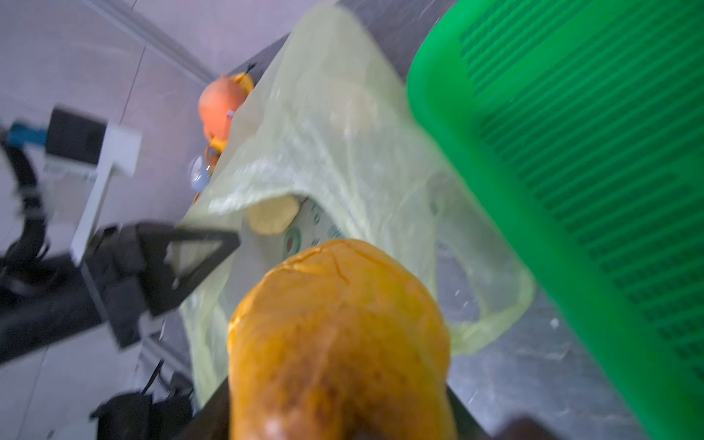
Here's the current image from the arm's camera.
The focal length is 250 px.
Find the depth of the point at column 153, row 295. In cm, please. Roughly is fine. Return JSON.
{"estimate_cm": 19}
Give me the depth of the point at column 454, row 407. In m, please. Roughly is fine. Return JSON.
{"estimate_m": 0.06}
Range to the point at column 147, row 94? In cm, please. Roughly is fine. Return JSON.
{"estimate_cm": 66}
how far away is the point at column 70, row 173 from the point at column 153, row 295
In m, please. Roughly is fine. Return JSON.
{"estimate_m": 0.09}
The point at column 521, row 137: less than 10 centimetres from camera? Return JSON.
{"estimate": false}
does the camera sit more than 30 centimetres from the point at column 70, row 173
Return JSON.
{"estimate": false}
